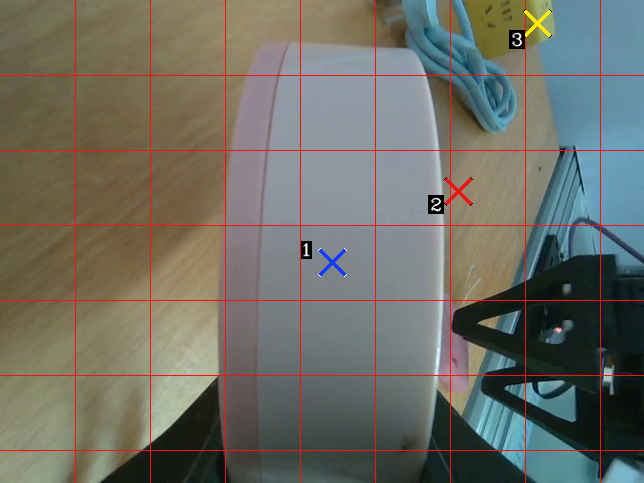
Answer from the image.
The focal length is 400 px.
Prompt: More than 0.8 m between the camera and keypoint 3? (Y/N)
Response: N

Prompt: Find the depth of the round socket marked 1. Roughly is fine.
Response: 0.06 m

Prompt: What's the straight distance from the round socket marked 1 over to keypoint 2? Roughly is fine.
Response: 0.32 m

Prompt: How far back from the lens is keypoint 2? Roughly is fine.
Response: 0.35 m

